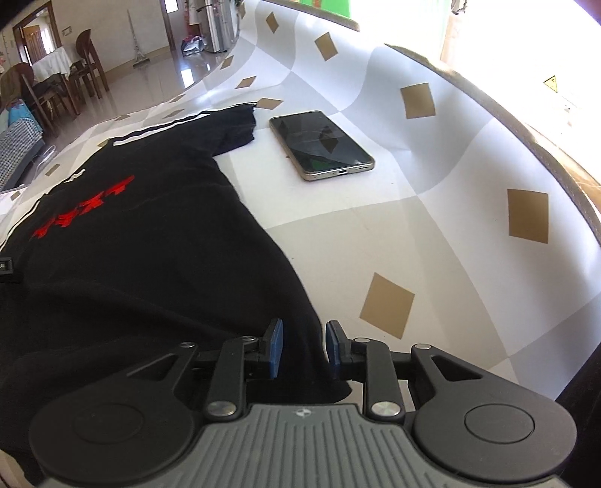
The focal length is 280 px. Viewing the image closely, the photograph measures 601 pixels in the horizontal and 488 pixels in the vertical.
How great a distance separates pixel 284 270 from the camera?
206 millimetres

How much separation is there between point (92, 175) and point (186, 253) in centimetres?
27.6

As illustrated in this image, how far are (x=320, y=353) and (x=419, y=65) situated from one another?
31.3cm

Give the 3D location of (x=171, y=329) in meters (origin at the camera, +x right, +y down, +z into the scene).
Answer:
(-0.095, 0.051, 0.185)

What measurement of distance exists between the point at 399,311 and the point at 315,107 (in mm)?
344

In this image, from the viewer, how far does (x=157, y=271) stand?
0.716 ft

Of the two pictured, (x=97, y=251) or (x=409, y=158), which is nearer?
(x=97, y=251)

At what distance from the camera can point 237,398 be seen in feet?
0.198

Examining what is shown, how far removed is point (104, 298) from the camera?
0.623ft

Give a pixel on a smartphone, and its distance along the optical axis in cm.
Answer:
(321, 145), 30.0 cm

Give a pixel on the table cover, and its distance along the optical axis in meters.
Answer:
(432,225), 0.234 meters

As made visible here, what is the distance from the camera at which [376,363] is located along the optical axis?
78 mm

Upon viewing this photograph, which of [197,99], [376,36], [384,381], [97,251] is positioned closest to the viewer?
[384,381]

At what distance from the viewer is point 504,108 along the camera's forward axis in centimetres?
17.9

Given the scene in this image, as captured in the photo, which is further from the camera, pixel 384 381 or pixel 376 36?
pixel 376 36

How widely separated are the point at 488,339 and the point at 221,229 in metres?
0.236

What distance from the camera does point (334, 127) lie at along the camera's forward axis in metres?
0.328

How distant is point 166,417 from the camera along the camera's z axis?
0.049 m

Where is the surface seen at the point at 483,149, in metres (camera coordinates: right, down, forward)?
(0.170, -0.103, 0.206)
